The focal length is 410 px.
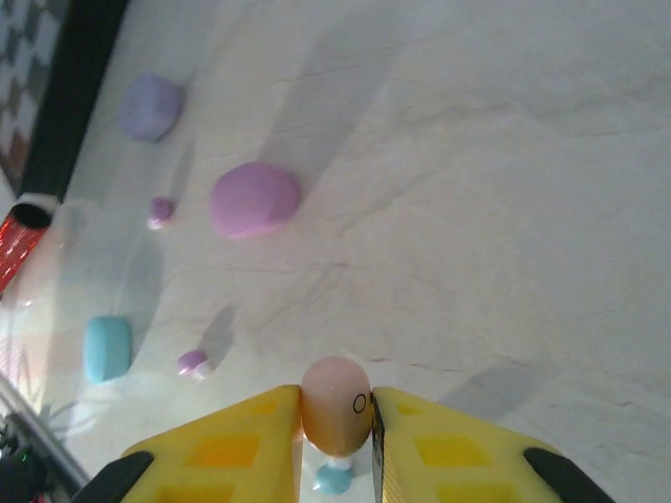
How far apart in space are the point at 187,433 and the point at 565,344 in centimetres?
15.4

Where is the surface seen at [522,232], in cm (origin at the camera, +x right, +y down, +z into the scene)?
(8.2, -0.9, 17.6)

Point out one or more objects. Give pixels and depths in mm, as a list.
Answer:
- light blue earbud (332, 480): 219 mm
- light blue case (107, 348): 346 mm
- lavender case (255, 198): 236 mm

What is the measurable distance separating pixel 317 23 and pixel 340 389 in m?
0.229

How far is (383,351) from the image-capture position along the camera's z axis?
0.215m

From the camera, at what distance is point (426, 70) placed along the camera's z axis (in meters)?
0.202

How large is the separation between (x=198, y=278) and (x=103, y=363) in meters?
0.126

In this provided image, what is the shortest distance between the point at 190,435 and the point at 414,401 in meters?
0.042

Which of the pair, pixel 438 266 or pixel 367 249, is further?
pixel 367 249

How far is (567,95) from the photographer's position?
16.6cm

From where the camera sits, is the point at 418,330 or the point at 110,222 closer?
the point at 418,330

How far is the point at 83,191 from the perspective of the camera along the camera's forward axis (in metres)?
0.422

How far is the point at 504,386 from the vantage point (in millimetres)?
180

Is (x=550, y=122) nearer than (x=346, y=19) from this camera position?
Yes

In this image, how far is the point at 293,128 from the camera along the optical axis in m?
0.253

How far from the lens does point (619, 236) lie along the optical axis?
0.511ft

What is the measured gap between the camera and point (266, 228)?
248mm

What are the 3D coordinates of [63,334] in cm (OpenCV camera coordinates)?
(-29.3, 9.0, 44.8)
